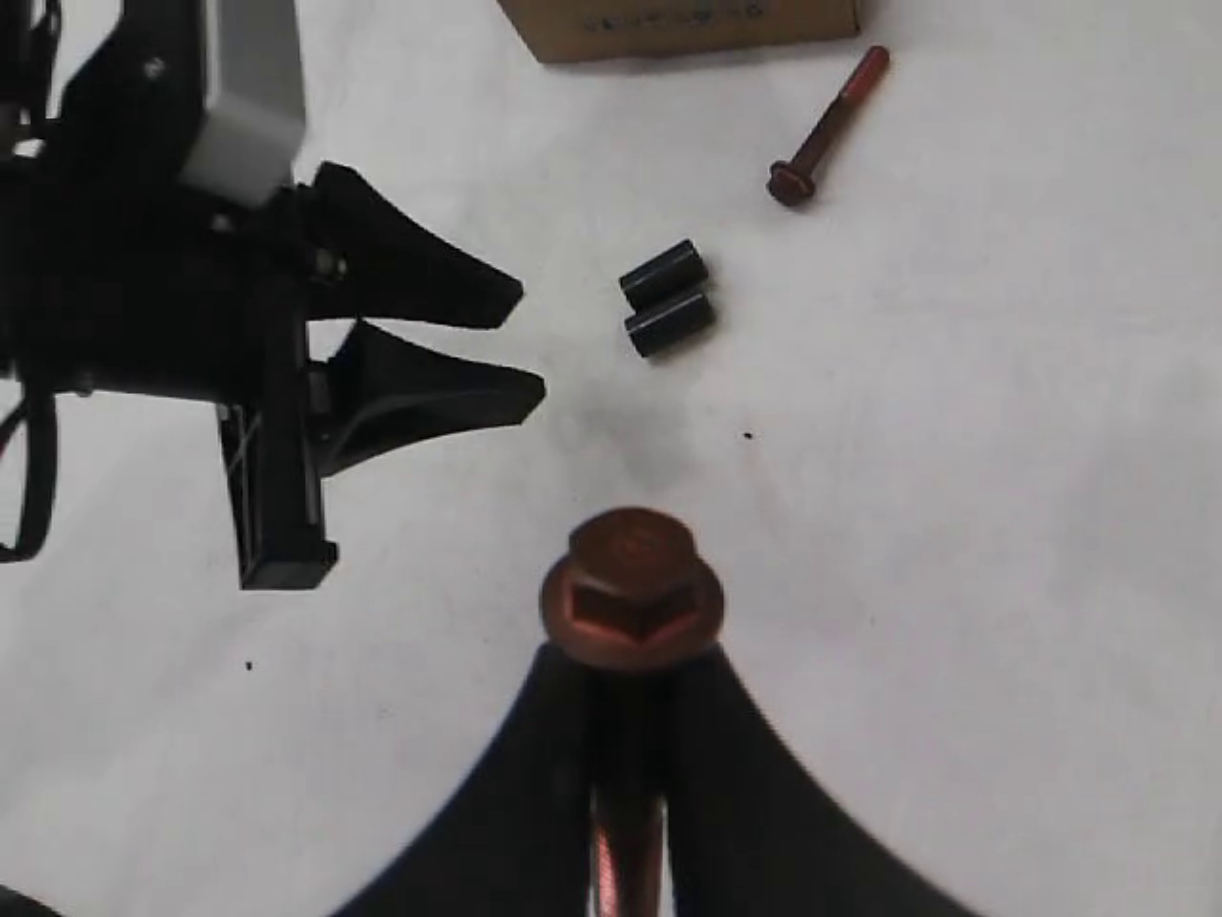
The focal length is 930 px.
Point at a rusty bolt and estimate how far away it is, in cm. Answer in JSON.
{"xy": [634, 602], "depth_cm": 9.0}
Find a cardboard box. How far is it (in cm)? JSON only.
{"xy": [562, 29], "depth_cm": 42.1}
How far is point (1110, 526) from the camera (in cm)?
31.9
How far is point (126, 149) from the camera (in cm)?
22.2
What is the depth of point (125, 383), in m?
0.237
